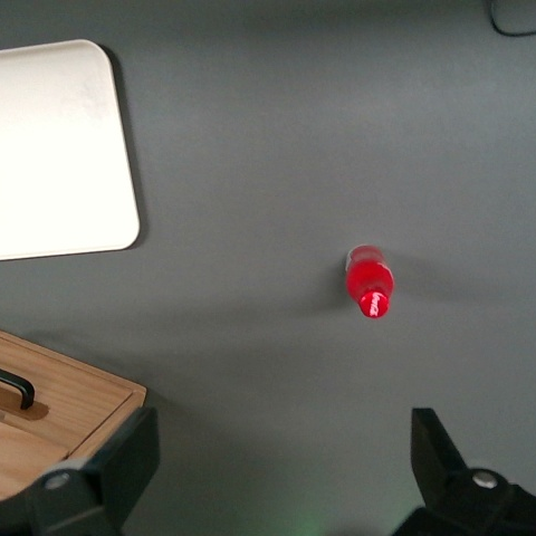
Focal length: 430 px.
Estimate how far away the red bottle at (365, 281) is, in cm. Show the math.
Real span ≈ 5.1 cm
Edge pixels: (346, 281), (393, 281)
Span in pixels = 393 - 346 = 47 px
Distance from the camera = focal length * real span / span in pixels = 430 * 5.1 / 47 = 46.7 cm
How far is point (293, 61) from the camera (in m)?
0.535
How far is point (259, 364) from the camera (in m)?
0.630
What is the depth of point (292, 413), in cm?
64.4
